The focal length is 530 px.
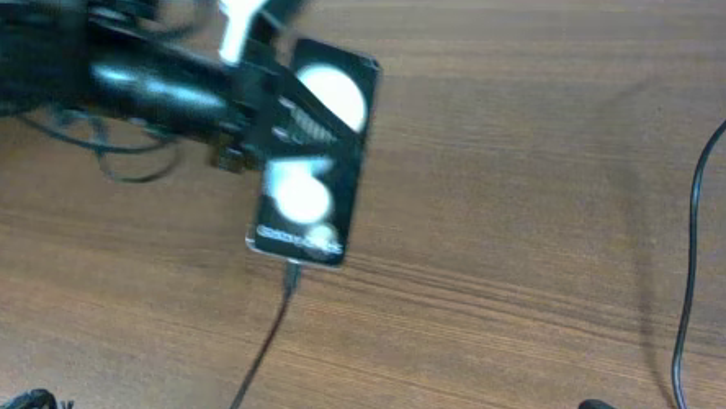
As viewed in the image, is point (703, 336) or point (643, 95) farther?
point (643, 95)

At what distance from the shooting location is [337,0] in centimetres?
72.2

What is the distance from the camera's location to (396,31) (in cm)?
66.7

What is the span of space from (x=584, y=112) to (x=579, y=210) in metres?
0.118

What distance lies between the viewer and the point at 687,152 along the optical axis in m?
0.504

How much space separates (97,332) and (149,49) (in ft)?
1.031

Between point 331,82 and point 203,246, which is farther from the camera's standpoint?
point 203,246

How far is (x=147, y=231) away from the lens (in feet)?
1.825

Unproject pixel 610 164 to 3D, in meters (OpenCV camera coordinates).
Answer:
(0.227, -0.036, 0.510)

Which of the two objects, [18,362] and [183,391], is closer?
[183,391]

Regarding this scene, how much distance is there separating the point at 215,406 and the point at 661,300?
0.373 m

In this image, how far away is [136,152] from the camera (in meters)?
0.608

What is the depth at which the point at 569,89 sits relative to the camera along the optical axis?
0.570 meters

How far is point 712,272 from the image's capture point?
0.439 meters

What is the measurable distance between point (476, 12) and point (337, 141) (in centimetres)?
37.3

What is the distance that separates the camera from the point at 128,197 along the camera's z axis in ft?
1.931

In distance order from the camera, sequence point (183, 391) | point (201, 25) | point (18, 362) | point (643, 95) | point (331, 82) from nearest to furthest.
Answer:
point (331, 82), point (183, 391), point (18, 362), point (643, 95), point (201, 25)

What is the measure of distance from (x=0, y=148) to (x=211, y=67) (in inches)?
20.60

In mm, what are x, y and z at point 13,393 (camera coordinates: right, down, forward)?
(-335, 181, 473)

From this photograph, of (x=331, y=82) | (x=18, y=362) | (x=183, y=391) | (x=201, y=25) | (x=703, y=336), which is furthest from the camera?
(x=201, y=25)

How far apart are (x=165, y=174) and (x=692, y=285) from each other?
1.714 feet

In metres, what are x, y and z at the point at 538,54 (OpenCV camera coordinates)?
(0.190, -0.163, 0.604)

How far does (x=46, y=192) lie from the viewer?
615 millimetres
